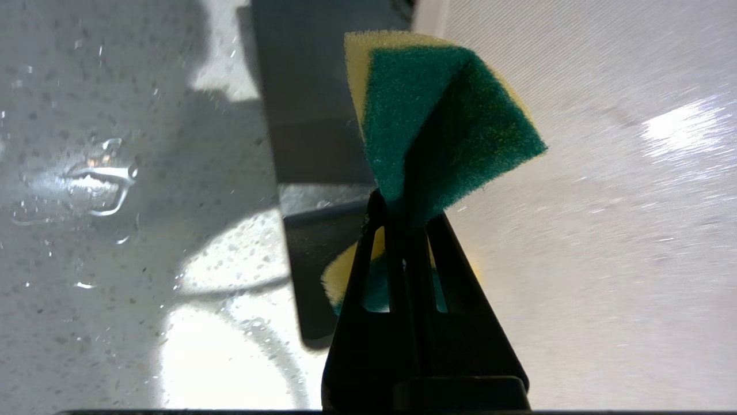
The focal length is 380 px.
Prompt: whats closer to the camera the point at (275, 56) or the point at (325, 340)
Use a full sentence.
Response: Between the point at (325, 340) and the point at (275, 56), the nearer to the camera turns out to be the point at (275, 56).

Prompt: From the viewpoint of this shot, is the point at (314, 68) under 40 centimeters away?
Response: Yes.

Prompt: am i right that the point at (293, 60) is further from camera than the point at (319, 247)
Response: No.

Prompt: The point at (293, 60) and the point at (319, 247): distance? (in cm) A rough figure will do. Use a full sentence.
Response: Measured point to point, the point at (293, 60) and the point at (319, 247) are 11 centimeters apart.

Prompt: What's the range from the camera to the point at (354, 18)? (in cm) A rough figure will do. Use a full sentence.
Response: The point at (354, 18) has a depth from the camera of 21 centimeters.

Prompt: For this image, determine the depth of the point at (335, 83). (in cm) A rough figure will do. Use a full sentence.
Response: The camera is separated from the point at (335, 83) by 21 centimeters.

